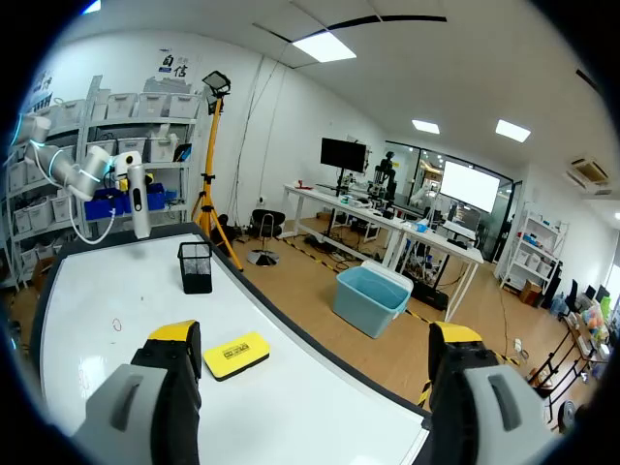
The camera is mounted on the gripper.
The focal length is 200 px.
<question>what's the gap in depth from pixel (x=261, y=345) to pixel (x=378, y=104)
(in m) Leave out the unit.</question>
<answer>3.08</answer>
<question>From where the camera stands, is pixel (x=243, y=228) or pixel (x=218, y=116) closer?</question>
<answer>pixel (x=218, y=116)</answer>
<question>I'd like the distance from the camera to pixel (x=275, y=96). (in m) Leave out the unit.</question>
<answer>2.46</answer>
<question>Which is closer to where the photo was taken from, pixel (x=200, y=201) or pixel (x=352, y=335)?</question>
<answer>pixel (x=352, y=335)</answer>
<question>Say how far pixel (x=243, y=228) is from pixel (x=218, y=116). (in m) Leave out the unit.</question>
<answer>1.70</answer>
